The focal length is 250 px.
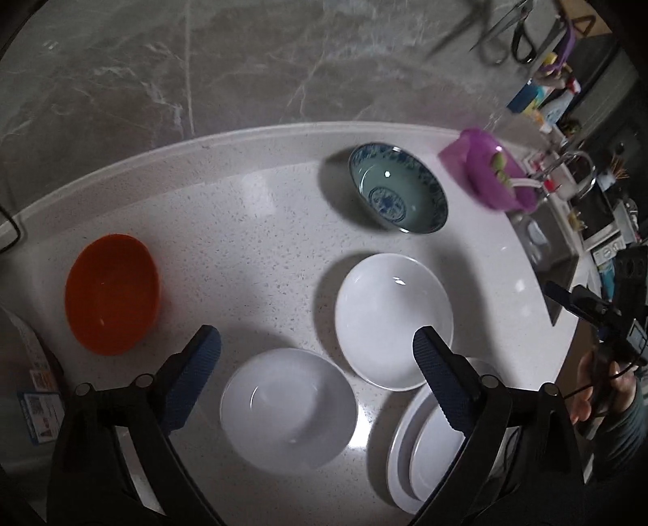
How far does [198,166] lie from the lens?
0.736 ft

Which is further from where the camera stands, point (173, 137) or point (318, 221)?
point (318, 221)

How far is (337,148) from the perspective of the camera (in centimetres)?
28.8

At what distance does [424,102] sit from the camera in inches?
10.03

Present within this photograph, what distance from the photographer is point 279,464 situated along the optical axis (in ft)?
0.62

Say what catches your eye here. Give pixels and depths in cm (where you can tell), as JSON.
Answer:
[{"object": "shallow white plate", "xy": [393, 320], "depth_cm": 27.5}, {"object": "purple bowl", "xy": [490, 175], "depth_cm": 38.9}, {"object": "white bowl", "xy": [288, 409], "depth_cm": 21.6}, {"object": "large white plate", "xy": [399, 445], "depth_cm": 23.5}, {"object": "orange bowl", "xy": [111, 293], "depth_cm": 18.9}, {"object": "sink", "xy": [543, 239]}]

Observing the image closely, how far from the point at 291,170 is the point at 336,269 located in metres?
0.13

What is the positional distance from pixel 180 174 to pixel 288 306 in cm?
17.8

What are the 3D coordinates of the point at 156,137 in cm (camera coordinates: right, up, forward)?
(-14.8, 11.3, 17.4)

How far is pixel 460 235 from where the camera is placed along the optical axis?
0.35 m

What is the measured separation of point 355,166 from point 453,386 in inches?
11.15

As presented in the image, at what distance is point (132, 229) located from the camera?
209mm

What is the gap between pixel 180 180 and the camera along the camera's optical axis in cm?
22.8

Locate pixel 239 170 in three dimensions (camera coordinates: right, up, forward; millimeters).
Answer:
(-85, 100, 254)

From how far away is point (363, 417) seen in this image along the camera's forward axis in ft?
0.77

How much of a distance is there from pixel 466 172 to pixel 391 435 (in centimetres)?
47.7

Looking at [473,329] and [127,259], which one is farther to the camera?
[473,329]
